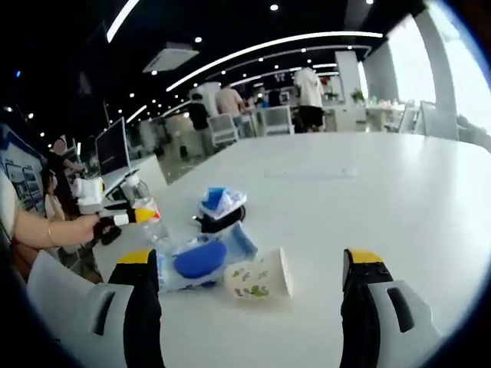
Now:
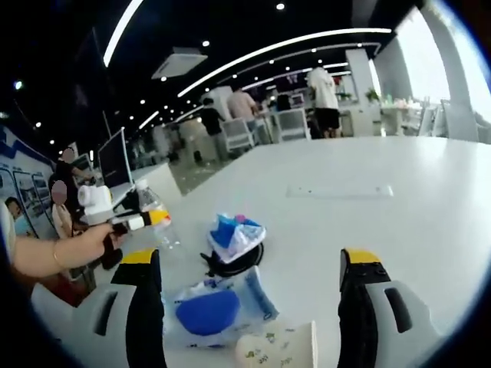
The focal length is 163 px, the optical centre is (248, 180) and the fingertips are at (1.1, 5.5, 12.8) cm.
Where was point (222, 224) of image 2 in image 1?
[212, 193]
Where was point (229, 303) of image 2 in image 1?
[218, 250]
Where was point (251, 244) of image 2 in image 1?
[235, 204]
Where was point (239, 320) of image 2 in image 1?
[226, 261]
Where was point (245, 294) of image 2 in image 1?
[230, 241]
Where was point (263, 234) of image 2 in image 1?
[245, 198]
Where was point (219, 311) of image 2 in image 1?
[210, 256]
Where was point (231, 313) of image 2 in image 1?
[219, 258]
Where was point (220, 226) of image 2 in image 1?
[210, 196]
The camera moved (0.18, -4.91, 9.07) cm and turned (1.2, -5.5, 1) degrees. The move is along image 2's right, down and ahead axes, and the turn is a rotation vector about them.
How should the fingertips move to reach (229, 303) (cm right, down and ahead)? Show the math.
Match in image 1: (218, 250)
Lens distortion: too large to triangulate
Depth by eye ≈ 19.3 cm
Right of the camera ≈ -2.9 cm
Down from the camera ≈ 18.4 cm
Offset = (right, down, depth) - fingertips = (-2.9, 18.4, 19.3) - (1.1, 5.5, 12.8) = (-4.0, 12.9, 6.5) cm
Between the fingers? no
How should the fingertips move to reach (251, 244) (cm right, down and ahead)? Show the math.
Match in image 1: (235, 204)
Lens distortion: too large to triangulate
Depth by eye ≈ 27.0 cm
Right of the camera ≈ 0.5 cm
Down from the camera ≈ 11.2 cm
Offset = (right, down, depth) - fingertips = (0.5, 11.2, 27.0) - (1.1, 5.5, 12.8) = (-0.6, 5.7, 14.2) cm
Between the fingers? no
